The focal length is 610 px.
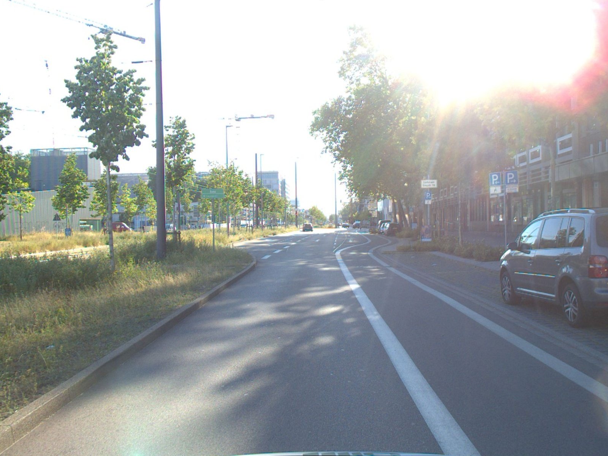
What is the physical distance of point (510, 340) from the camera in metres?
8.21

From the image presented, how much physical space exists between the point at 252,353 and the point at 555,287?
519 centimetres

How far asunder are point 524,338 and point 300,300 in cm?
529

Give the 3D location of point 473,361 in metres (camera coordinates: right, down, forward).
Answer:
(1.91, 1.44, 6.89)

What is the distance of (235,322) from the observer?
31.8 ft

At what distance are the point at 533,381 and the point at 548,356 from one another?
4.53 feet

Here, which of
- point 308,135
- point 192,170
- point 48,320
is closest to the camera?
point 48,320

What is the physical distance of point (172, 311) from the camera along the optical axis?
10152 millimetres

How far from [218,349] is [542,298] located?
5.74 metres

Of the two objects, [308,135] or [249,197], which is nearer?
[308,135]

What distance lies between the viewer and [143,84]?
15.5 metres

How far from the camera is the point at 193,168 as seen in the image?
26892mm

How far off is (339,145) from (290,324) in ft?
145

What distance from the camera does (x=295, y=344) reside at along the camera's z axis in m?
7.98

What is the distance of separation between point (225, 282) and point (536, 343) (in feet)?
28.6

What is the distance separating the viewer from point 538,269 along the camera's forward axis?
33.5 feet

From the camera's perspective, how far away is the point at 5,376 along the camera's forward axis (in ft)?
19.1

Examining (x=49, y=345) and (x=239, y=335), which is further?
(x=239, y=335)

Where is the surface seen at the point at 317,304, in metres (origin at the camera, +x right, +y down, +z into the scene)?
(0.26, 1.42, 11.91)

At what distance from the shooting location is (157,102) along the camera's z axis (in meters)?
23.7

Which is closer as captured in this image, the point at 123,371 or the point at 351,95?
the point at 123,371

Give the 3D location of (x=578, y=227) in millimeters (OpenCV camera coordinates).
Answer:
(4141, -10, 9156)

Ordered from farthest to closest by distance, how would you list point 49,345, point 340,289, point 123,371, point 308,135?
point 308,135 → point 340,289 → point 49,345 → point 123,371
